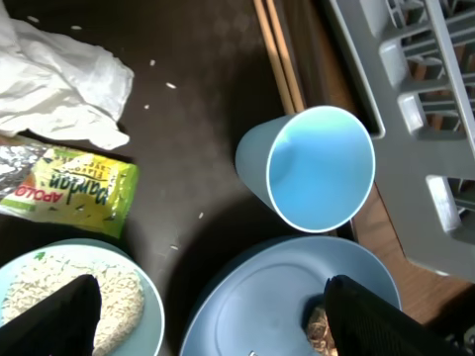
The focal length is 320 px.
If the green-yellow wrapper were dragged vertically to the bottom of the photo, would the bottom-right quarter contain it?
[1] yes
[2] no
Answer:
2
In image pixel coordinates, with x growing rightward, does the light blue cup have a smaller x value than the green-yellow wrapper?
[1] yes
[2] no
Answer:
2
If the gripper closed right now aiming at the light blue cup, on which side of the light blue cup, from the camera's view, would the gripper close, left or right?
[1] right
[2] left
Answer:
2
